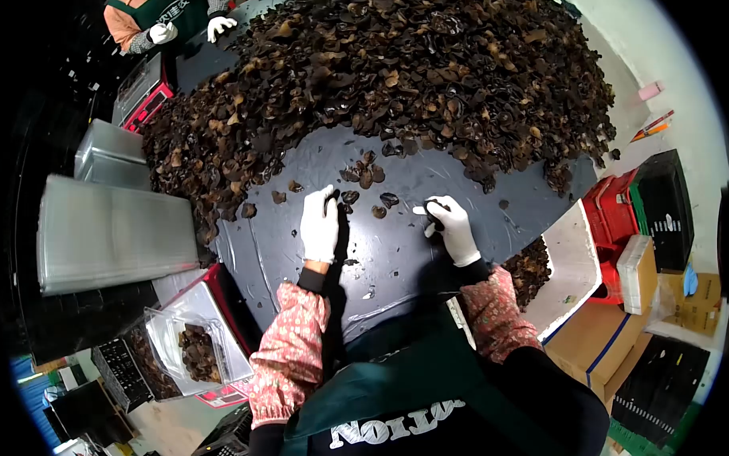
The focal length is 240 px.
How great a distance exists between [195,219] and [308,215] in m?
0.33

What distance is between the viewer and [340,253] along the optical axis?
0.50 metres

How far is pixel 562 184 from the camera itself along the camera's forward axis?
46.5cm

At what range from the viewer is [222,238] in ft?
1.69

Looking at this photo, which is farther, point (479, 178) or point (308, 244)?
point (479, 178)

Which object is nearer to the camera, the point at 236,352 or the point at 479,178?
the point at 236,352

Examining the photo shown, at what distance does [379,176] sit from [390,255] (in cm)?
16.6

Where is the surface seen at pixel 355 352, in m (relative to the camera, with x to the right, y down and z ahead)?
(-0.016, 0.225, 0.402)

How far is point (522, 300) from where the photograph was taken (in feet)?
2.59

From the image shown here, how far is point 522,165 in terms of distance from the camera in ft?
1.58

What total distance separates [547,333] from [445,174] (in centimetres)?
65.6

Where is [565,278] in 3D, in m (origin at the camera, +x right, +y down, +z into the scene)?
(0.931, 0.214, 0.826)

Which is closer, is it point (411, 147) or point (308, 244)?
point (308, 244)

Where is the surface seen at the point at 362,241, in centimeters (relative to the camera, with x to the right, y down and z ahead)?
(-0.4, 2.7, 49.9)

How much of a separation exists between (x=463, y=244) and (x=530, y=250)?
2.298 feet

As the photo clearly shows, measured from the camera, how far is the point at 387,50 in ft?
1.20

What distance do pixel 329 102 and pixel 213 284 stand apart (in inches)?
17.78

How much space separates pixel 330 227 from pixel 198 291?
0.31 metres

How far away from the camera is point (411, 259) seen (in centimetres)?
49.2

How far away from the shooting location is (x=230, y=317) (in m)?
0.42

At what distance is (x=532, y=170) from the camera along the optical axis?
1.619 feet
